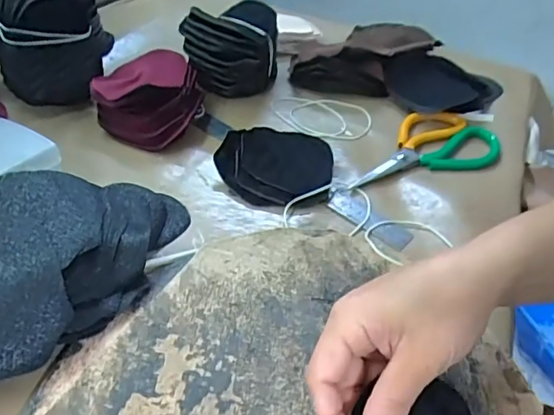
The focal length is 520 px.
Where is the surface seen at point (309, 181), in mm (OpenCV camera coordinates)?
(29, -23, 458)

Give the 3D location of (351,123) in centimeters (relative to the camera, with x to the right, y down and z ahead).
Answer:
(7.9, -9.0, 55.4)

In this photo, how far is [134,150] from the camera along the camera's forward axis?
47.8cm

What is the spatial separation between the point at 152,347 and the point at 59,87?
0.28 meters

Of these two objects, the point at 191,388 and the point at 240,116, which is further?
the point at 240,116

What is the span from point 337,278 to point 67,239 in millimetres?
183

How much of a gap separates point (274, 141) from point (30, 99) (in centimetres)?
23.2

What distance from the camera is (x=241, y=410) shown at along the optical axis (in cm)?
29.2

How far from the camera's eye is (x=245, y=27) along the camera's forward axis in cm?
53.5

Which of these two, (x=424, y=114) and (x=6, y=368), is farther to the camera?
(x=424, y=114)

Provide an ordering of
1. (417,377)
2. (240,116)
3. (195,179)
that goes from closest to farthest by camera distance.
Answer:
1. (417,377)
2. (195,179)
3. (240,116)

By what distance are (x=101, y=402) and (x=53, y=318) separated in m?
0.05

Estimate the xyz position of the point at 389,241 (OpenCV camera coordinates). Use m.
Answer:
(0.094, 0.028, 0.431)

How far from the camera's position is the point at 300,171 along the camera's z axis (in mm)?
467

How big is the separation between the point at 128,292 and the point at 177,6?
0.47 meters

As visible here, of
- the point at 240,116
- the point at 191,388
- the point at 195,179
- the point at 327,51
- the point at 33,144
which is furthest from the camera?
the point at 327,51

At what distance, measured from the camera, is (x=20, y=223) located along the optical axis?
31.9cm

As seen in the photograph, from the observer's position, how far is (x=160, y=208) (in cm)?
41.7

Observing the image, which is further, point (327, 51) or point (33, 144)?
point (327, 51)

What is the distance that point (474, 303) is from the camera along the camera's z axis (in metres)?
0.27

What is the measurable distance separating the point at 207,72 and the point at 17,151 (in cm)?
21.5

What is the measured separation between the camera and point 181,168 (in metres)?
0.47

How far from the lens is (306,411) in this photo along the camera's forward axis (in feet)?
0.96
